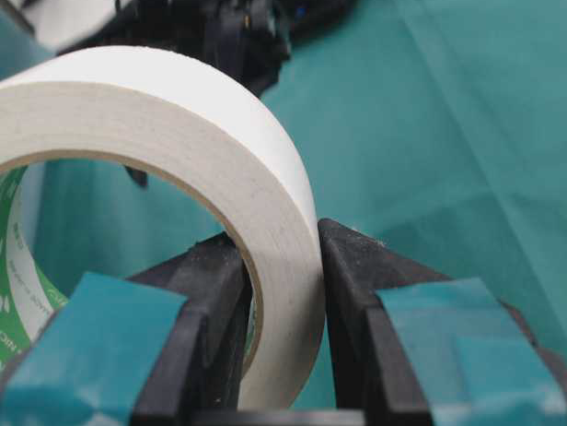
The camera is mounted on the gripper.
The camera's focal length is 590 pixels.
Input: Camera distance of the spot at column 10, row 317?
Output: approximately 162mm
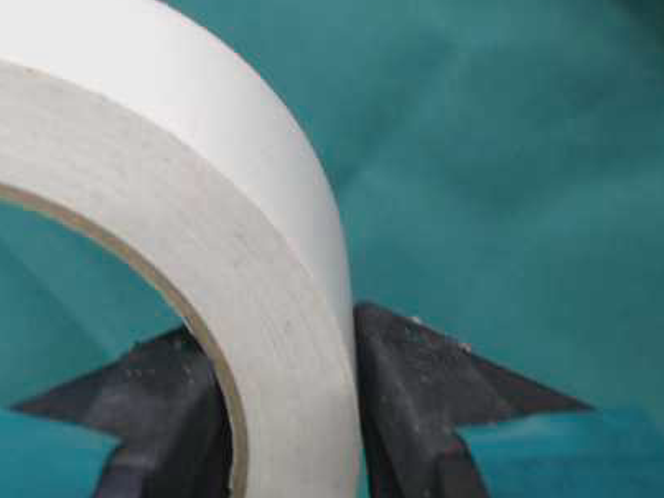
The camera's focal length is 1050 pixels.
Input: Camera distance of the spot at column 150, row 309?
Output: approximately 391mm
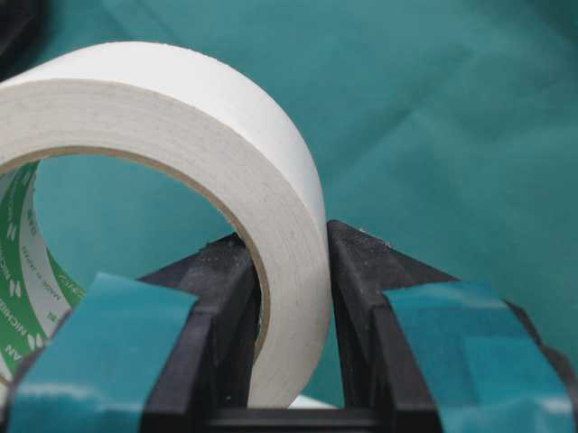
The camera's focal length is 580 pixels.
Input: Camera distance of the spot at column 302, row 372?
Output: approximately 138mm
